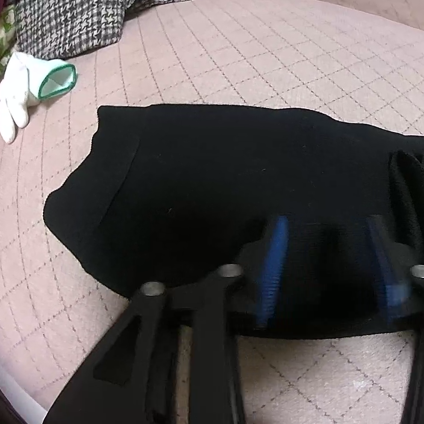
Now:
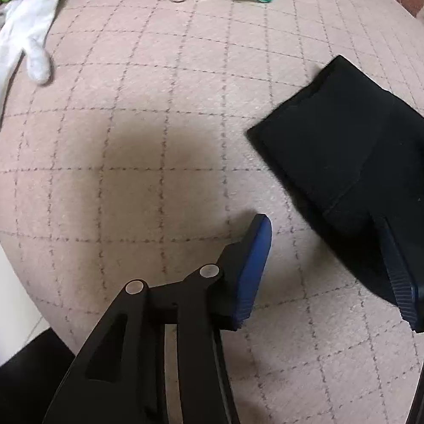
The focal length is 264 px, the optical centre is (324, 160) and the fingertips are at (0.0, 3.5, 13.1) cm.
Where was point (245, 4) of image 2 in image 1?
[55, 104]
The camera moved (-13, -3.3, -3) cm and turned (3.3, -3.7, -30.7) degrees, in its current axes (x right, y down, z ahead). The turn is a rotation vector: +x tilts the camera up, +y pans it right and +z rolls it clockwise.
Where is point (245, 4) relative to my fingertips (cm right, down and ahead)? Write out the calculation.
Same point in image 1: (55, 104)
Lens distortion: too large to triangulate
Depth ≈ 21.3 cm
Right of the camera ≈ -7.6 cm
Down from the camera ≈ -15.0 cm
From the fingertips = (right, down, depth) - fingertips = (-7.6, -15.0, 21.3) - (0.0, 3.5, 13.1) = (-7.6, -18.5, 8.2) cm
Between the fingers? no
